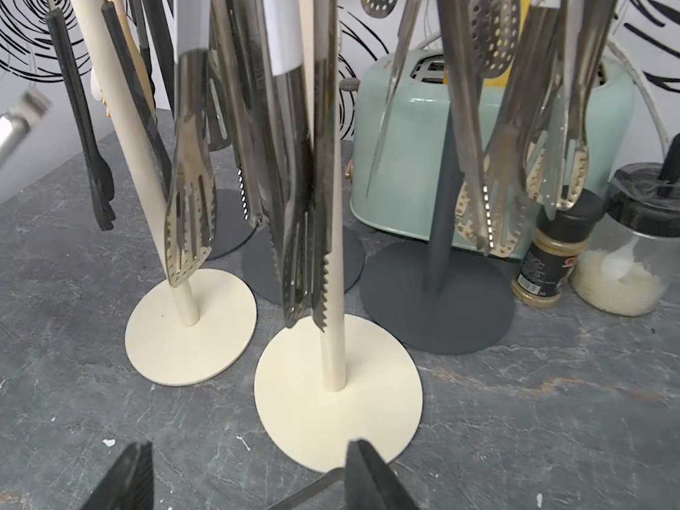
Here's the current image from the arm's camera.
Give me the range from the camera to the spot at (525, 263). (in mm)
415 millimetres
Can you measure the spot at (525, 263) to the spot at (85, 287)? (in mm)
468 millimetres
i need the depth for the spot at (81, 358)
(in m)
0.378 metres
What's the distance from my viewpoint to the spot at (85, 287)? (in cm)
44.4 centimetres
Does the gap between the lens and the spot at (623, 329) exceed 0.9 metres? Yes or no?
no
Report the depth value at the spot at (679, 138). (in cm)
35.0 centimetres
